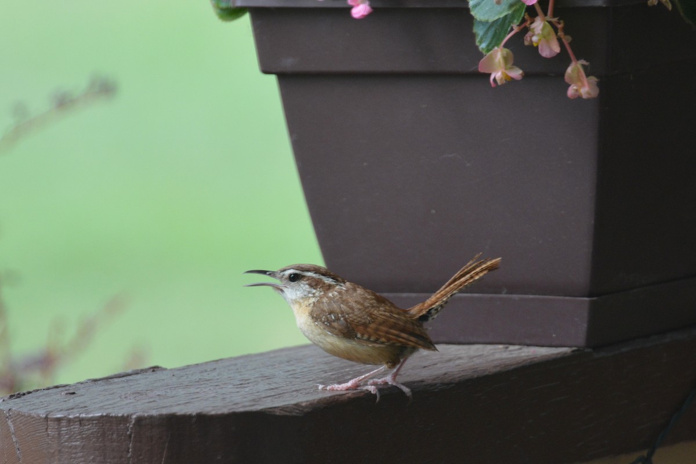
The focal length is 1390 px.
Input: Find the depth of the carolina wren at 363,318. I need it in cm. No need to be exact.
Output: approximately 68 centimeters
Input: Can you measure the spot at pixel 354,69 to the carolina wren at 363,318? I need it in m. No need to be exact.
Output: approximately 0.12 meters
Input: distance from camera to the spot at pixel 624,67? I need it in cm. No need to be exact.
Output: approximately 66 centimeters
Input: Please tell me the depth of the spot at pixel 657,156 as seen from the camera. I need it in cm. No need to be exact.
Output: approximately 69 centimeters
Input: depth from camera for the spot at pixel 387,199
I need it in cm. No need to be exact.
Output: approximately 72 centimeters
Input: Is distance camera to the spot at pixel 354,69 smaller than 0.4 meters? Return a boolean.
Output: false
